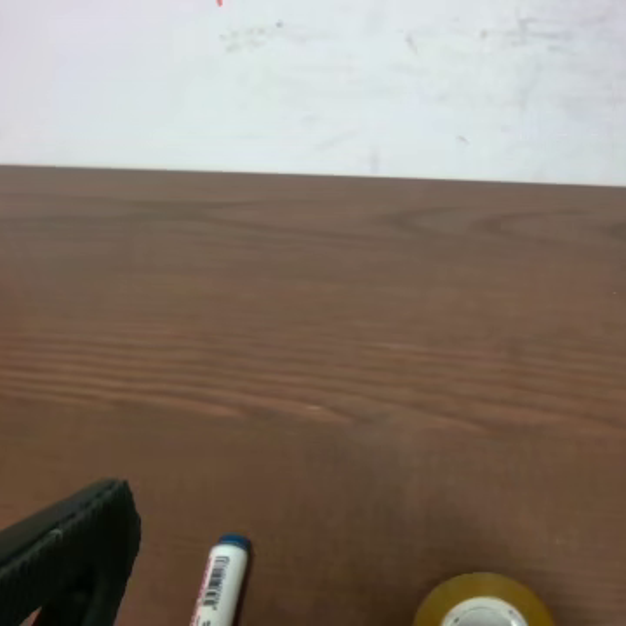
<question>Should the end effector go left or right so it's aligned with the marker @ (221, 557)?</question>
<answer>Left.</answer>
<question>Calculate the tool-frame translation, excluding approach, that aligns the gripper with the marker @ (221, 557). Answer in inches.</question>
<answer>Move 3 inches left and 5 inches down.</answer>
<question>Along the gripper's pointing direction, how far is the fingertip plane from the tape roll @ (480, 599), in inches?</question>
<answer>About 3 inches.</answer>
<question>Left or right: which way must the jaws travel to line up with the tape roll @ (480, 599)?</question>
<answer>Right.</answer>
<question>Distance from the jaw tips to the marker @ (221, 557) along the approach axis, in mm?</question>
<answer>About 92 millimetres.</answer>
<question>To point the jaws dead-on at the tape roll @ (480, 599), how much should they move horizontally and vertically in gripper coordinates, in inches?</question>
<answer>1 inch to the right; 5 inches down.</answer>
